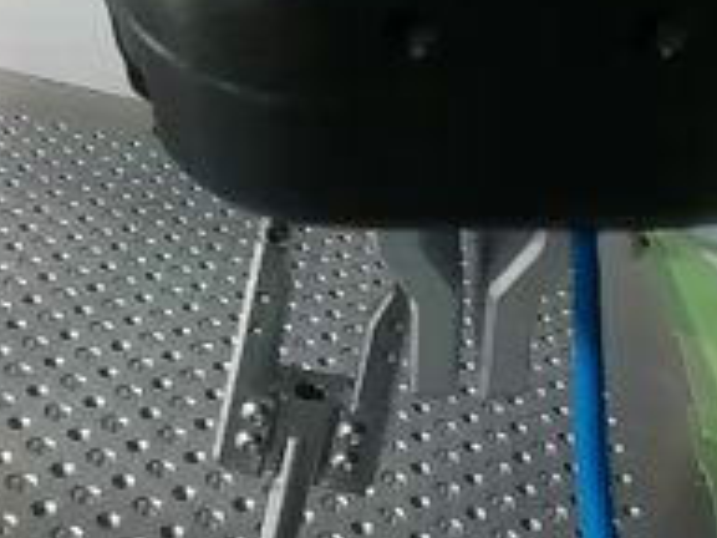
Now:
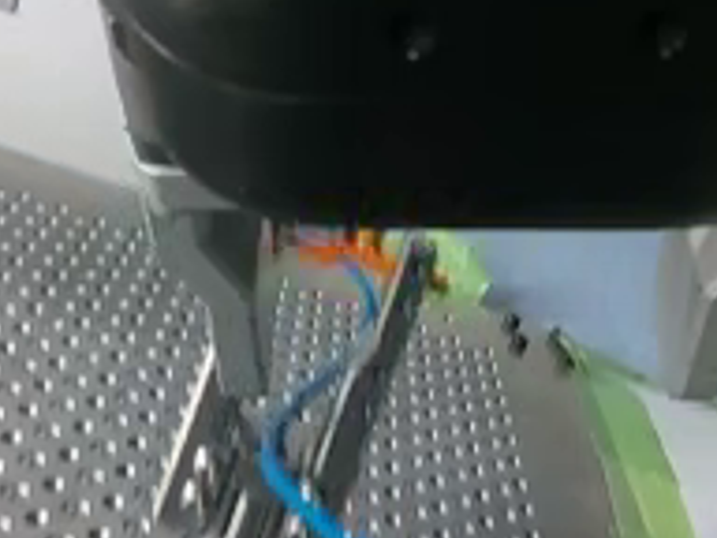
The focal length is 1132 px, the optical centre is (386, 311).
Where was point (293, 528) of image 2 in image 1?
[339, 458]
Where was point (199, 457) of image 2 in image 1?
[247, 405]
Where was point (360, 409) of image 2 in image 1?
[383, 346]
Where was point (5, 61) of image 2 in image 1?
out of view
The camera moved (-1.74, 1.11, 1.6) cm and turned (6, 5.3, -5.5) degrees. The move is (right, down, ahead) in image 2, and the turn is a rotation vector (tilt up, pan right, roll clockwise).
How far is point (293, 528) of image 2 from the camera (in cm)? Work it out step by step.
Same point in image 1: (339, 458)
Lens distortion: small
Without the rotation = (339, 458) rotated by (-6, -5.3, 5.5) degrees = (211, 572)
Parallax in x = 211 - 293 = -82 px
Pixels from centre = 211 - 386 = -175 px
Depth = (focal length · move right - pixels from centre · move ahead) / parallax = (1132 · (-1.74) - (-175) · 1.6) / (-82) = (-1969.68 - (-280)) / (-82) = -1689.68 / (-82) = 20.6 cm
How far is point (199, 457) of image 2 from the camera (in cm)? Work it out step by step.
Same point in image 1: (247, 405)
Lens distortion: small
Without the rotation = (247, 405) rotated by (-6, -5.3, 5.5) degrees = (122, 509)
Parallax in x = 122 - 199 = -77 px
Pixels from centre = 122 - 386 = -264 px
Depth = (focal length · move right - pixels from centre · move ahead) / parallax = (1132 · (-1.74) - (-264) · 1.6) / (-77) = (-1969.68 - (-422.4)) / (-77) = -1547.28 / (-77) = 20.1 cm
